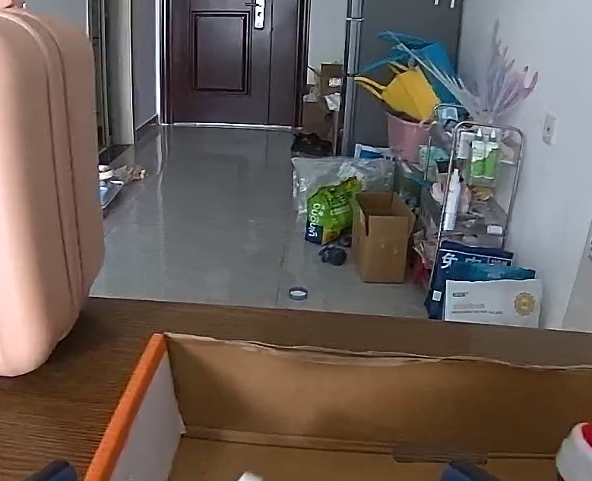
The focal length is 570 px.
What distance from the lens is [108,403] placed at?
333 mm

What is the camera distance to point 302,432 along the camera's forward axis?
0.309 m

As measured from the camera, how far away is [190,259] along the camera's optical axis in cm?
238.7

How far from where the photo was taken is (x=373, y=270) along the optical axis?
2.179m

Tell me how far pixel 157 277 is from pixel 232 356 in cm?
201.1

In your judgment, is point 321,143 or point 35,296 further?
point 321,143

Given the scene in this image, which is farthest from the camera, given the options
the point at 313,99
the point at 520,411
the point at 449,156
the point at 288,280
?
the point at 313,99

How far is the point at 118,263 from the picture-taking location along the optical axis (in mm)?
2323

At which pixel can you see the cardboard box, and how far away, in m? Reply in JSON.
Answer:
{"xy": [416, 390], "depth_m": 0.294}

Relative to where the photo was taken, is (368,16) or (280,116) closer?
(368,16)

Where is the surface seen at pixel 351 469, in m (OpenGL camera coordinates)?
(0.032, -0.126, -0.295)

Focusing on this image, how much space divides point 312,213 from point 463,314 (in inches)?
40.99

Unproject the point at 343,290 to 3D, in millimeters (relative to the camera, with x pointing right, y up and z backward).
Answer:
(181, -187, -2143)

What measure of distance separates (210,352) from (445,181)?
5.859 feet

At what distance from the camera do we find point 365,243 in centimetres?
215.2

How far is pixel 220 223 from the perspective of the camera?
2.757m

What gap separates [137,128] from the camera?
4037mm

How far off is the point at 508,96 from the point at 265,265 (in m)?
1.188
